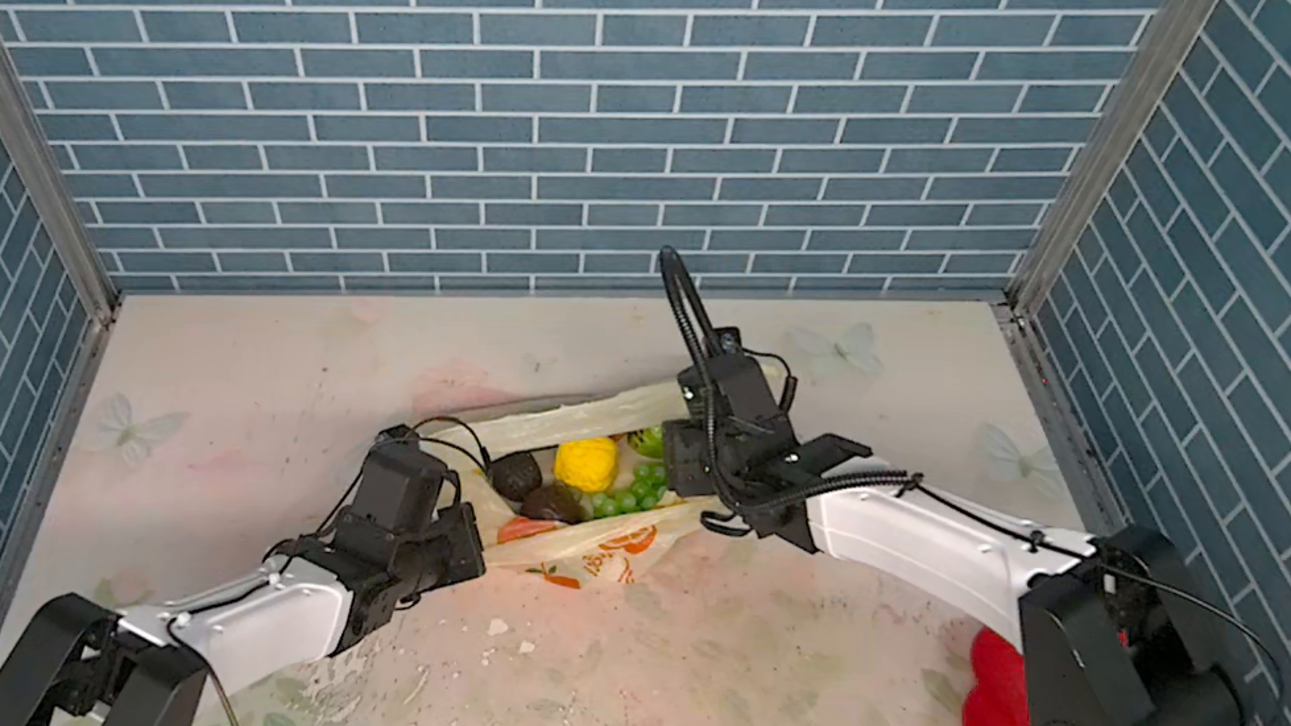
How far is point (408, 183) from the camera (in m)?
1.139
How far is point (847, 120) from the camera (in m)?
1.079
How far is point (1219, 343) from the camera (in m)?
0.929
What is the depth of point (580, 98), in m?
1.047
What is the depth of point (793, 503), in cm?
66.9
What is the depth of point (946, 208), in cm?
117.0
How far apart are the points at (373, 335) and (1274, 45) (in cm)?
95.3
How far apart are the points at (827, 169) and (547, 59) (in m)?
0.357
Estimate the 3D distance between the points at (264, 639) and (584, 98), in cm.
69.6
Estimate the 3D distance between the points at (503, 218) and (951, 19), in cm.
52.8
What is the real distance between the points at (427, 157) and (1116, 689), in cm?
85.2
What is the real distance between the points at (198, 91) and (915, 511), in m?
0.841
